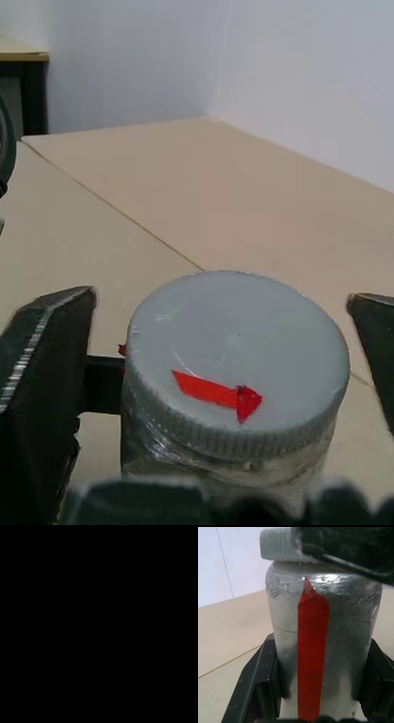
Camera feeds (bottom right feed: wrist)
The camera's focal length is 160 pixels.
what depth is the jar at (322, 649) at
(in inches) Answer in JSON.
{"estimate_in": 2.2}

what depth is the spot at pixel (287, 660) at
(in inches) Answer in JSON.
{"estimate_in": 2.5}

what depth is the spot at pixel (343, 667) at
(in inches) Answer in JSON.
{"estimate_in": 2.4}

